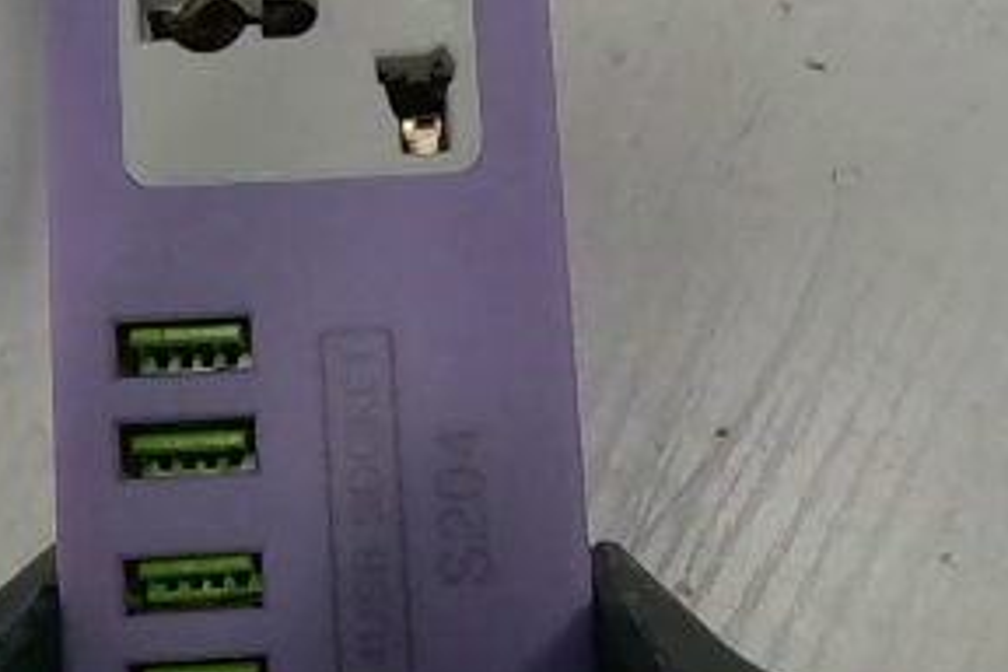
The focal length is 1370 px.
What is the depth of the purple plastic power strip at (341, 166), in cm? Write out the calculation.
Physical span ≈ 4.8 cm
Endpoints: (46, 178), (560, 158)
Span in the image = √((560 − 46)² + (178 − 158)²) = 514 px
Depth = focal length × physical span / span in the image = 1370 × 4.8 / 514 = 12.8 cm
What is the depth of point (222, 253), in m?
0.12
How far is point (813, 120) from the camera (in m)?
0.16
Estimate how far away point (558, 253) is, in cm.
12.7
